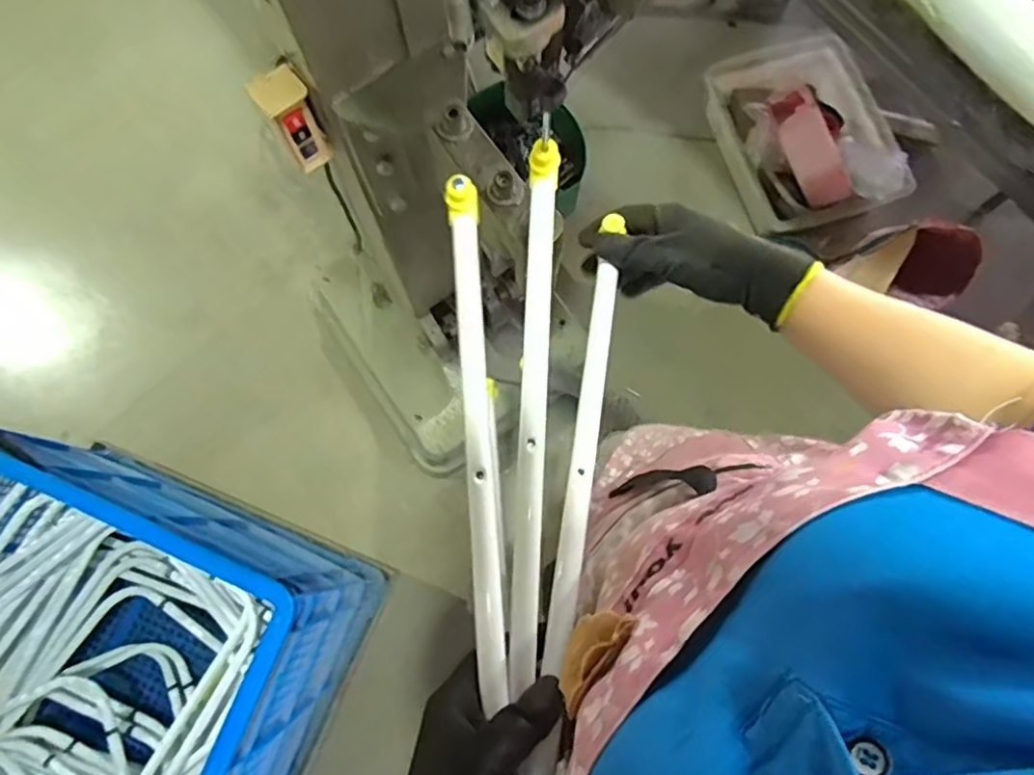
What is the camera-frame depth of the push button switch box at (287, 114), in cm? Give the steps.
Edges: (261, 73), (327, 163)
True size across the view ≈ 12.0 cm
Size in the image = sqrt((327 - 261)^2 + (163 - 73)^2) = 112 px
Focal length ≈ 620 px
Depth = focal length * true size / size in the image = 620 * 12.0 / 112 = 66.4 cm
